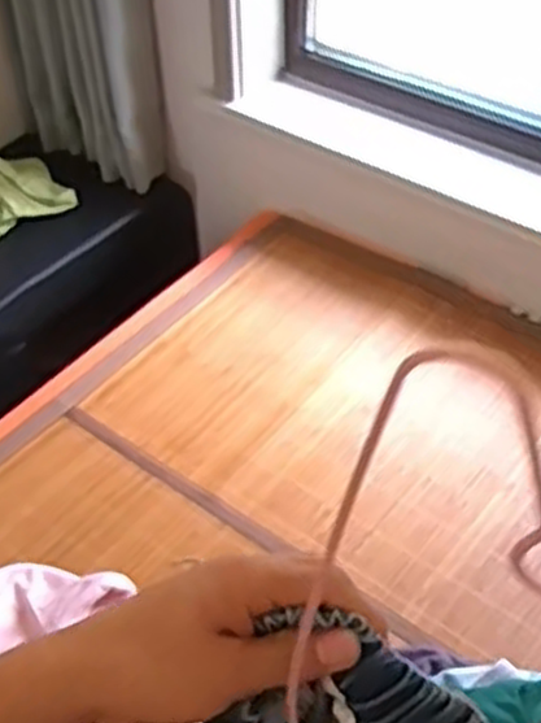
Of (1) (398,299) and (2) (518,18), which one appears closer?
(1) (398,299)

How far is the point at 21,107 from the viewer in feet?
6.783

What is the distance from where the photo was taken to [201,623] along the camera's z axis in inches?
15.65

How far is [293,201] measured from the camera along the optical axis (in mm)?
1963

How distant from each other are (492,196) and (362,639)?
1.507 meters

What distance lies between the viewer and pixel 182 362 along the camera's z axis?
1.554 meters

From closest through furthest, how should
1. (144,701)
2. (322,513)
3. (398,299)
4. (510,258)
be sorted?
1. (144,701)
2. (322,513)
3. (398,299)
4. (510,258)

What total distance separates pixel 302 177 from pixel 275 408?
605mm

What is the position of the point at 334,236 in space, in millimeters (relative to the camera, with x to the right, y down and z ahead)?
(112, -223, 1759)

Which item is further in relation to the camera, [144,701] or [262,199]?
[262,199]

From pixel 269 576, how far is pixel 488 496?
103.9cm

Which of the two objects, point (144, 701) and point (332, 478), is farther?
point (332, 478)

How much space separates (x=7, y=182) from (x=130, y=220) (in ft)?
0.883

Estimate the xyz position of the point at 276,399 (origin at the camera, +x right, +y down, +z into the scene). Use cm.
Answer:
(0.9, 6.2, 153.2)

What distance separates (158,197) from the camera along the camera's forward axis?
6.393 feet

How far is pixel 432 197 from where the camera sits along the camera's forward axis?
6.146 feet

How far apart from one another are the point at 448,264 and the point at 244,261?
16.53 inches

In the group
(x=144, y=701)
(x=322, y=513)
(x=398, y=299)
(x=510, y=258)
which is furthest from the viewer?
(x=510, y=258)

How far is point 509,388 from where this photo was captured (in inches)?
59.45

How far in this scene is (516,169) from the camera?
1.765 m

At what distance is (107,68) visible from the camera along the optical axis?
196.9 cm

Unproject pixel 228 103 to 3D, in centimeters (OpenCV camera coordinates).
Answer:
(-8.2, -49.0, 185.2)

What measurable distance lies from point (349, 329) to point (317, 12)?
67.6cm
